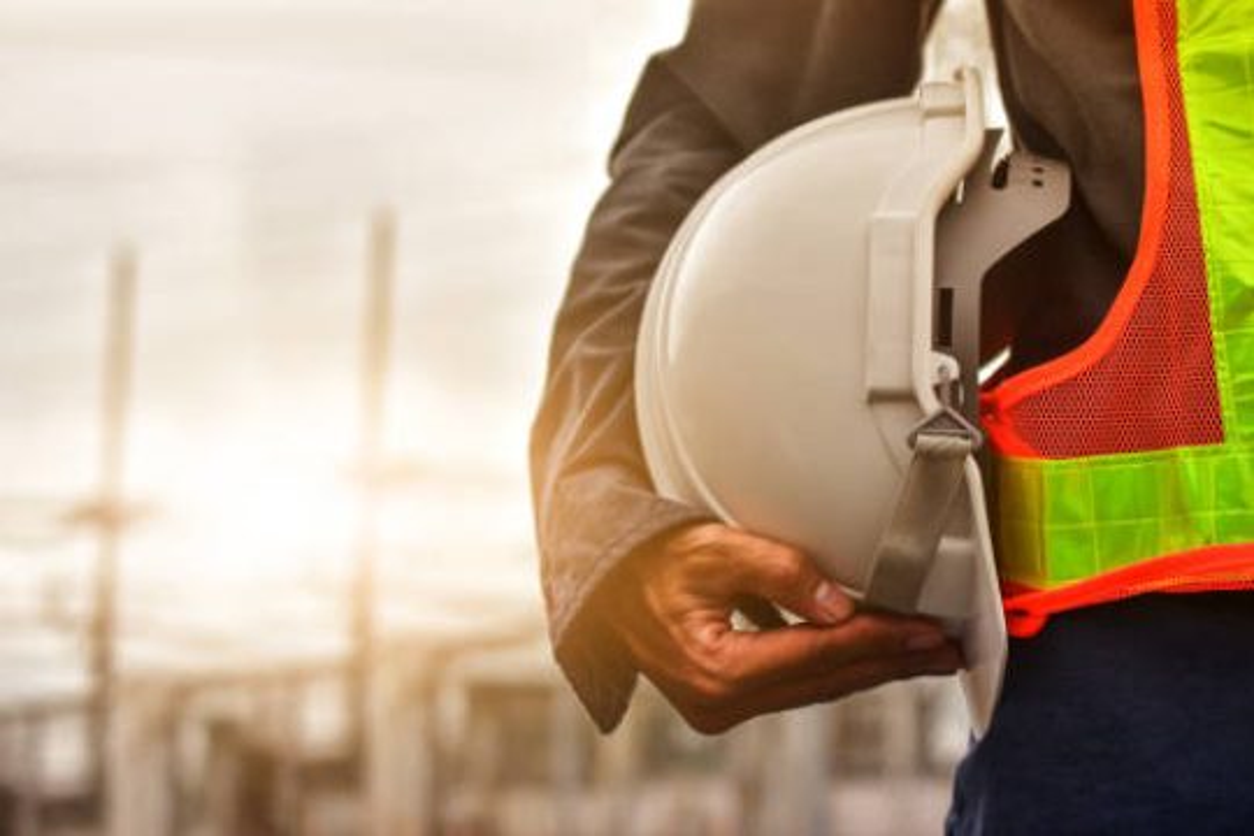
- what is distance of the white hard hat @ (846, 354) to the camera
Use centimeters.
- 126.4 cm.
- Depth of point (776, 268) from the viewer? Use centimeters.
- 129.4 cm.
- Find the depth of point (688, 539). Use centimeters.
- 127.6 cm.
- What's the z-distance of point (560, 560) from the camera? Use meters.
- 1.325 m.
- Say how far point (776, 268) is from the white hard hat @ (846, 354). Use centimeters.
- 5.6 cm.
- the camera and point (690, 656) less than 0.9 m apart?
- Nope.
